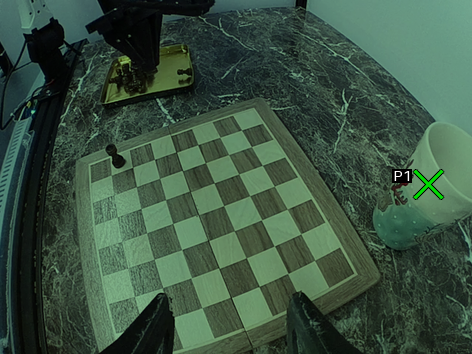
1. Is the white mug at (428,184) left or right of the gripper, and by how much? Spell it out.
right: seventeen centimetres
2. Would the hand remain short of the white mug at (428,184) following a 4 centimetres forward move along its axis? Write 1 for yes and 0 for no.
1
